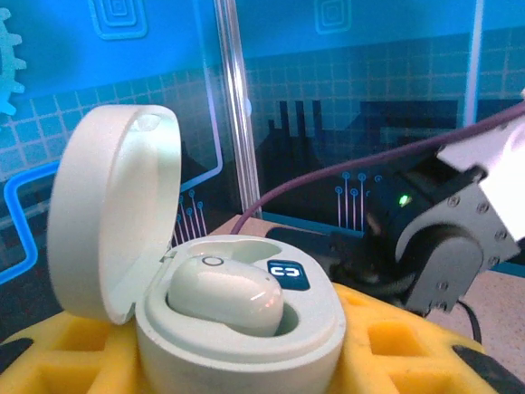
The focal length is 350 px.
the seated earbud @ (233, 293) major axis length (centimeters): 2.0
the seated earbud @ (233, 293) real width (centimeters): 1.1
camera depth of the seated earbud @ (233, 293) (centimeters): 5.8
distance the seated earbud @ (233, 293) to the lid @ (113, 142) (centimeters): 3.1
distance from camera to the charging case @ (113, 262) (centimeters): 6.5
